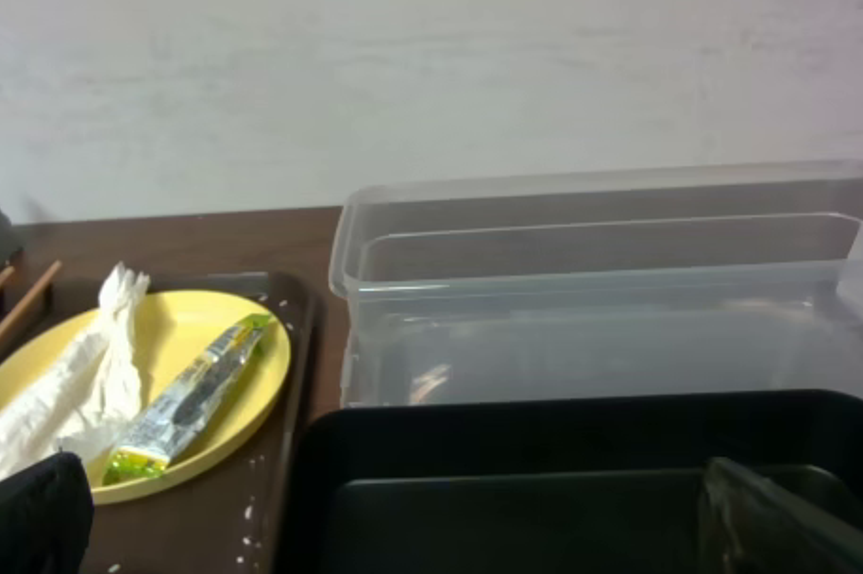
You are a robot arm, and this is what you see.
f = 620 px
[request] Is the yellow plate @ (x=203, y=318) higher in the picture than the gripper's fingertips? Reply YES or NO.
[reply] YES.
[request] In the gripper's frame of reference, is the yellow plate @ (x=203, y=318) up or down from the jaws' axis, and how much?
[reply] Go 12.3 centimeters down.
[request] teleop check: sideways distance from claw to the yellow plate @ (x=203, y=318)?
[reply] It's 12.6 centimeters left.
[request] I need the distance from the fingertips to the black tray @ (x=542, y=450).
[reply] 22.3 centimeters from the fingertips.
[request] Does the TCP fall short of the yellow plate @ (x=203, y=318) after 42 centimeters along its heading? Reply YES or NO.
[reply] NO
